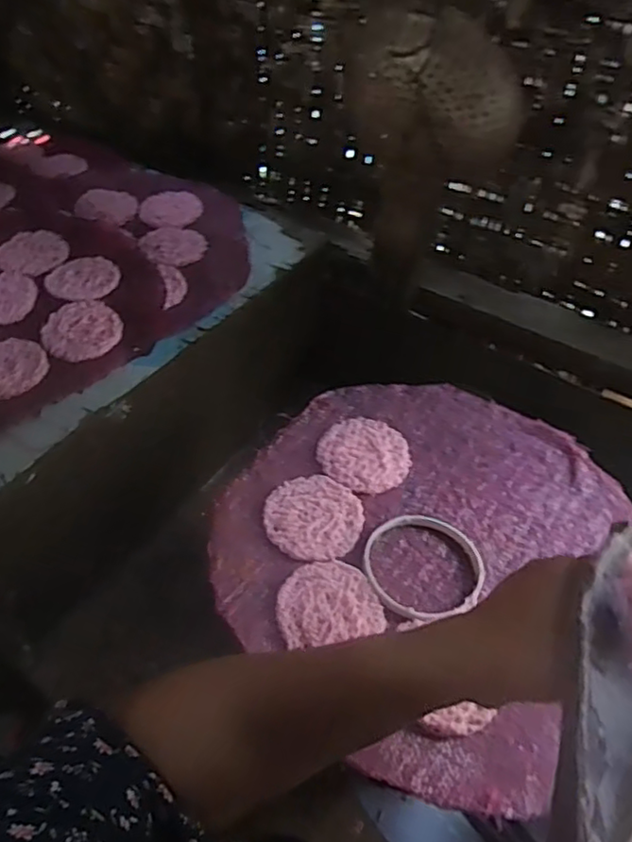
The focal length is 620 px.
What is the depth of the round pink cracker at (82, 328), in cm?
62.2
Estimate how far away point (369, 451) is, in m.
0.554
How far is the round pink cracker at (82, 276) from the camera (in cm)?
67.9
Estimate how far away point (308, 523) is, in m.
0.511
